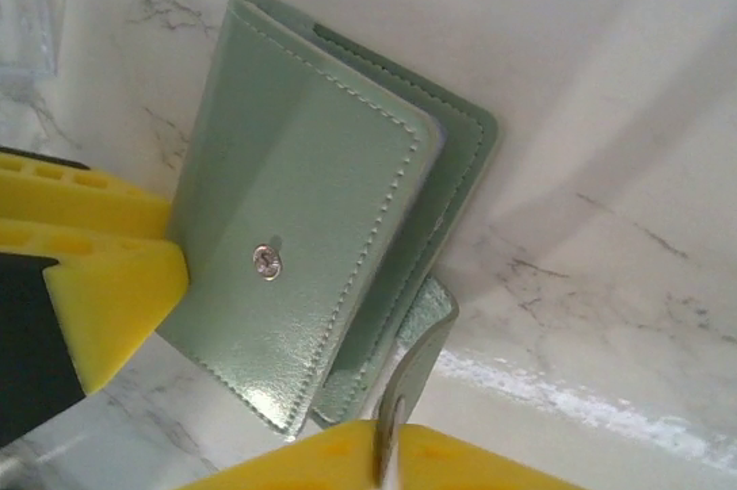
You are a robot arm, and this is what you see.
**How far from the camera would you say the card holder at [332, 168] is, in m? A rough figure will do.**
0.11 m

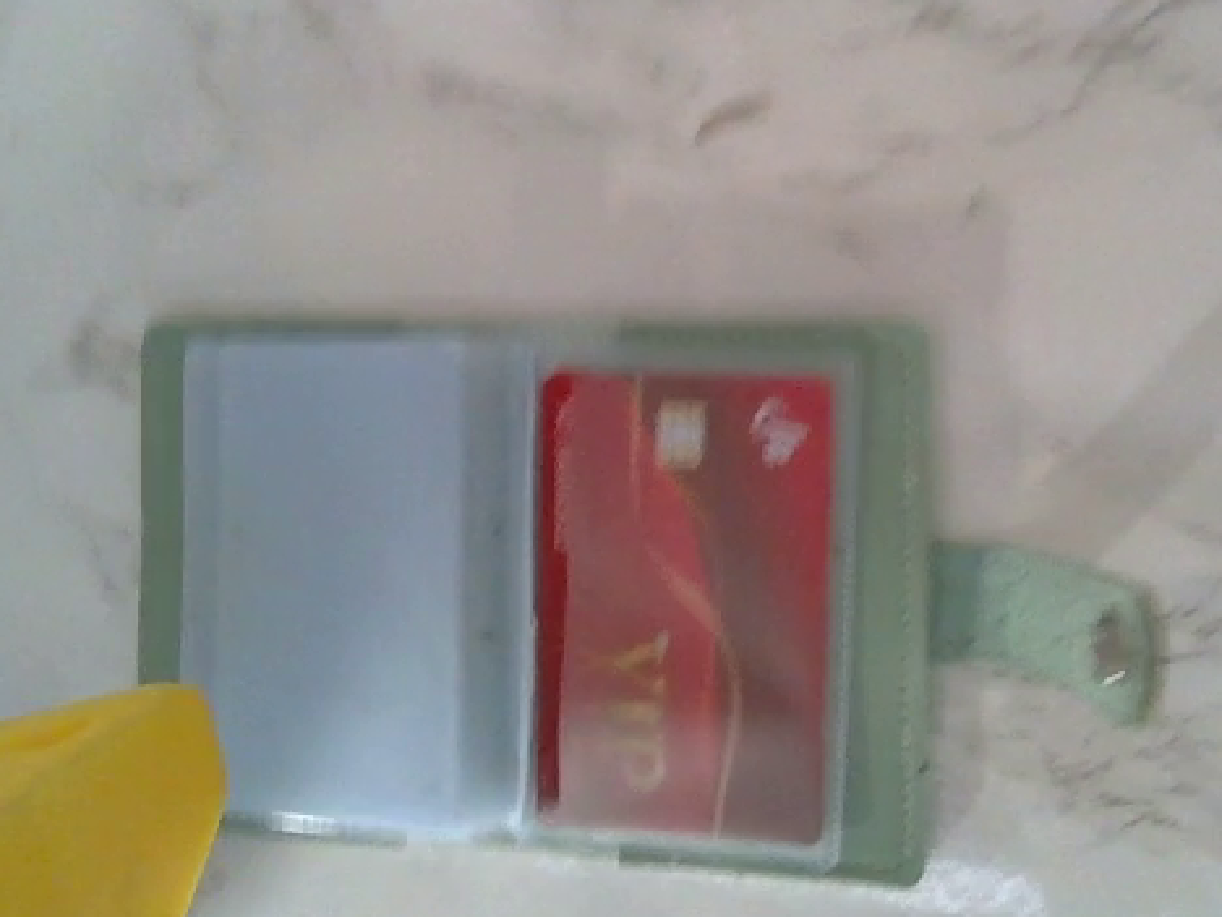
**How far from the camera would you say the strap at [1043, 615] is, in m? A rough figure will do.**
0.19 m

